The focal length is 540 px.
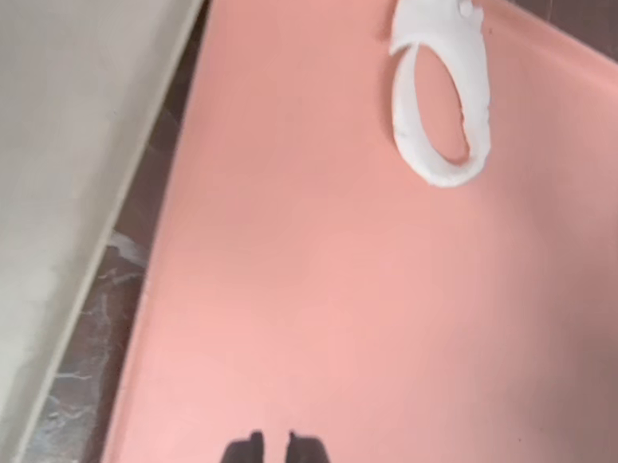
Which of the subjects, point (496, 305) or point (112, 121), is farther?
point (496, 305)

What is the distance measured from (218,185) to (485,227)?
14.2 centimetres

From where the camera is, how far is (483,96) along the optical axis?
0.257 metres

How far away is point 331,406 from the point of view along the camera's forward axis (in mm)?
239

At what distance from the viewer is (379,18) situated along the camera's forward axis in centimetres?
23.4

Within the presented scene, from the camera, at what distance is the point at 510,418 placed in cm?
29.4

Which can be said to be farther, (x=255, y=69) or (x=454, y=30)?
(x=454, y=30)

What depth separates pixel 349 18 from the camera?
0.226 metres

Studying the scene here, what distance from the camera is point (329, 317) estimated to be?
0.234m

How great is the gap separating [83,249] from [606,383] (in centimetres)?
29.7

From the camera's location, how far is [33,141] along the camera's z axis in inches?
6.69

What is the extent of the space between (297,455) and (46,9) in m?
0.154

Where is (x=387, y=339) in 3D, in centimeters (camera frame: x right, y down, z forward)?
(3.4, 4.4, 25.1)

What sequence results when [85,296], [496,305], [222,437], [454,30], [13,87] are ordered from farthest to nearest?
1. [496,305]
2. [454,30]
3. [222,437]
4. [85,296]
5. [13,87]

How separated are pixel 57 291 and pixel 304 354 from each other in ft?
0.331

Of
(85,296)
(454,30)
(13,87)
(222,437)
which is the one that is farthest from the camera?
(454,30)

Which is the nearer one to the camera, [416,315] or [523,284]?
[416,315]

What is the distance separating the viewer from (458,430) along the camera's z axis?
0.908ft

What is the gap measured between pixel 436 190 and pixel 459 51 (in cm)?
6.2

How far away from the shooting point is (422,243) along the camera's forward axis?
256mm

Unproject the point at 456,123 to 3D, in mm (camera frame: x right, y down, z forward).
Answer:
(71, -50, 261)

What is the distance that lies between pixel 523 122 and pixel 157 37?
0.193 metres

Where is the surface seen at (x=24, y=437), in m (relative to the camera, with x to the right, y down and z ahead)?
(-0.090, 0.060, 0.171)
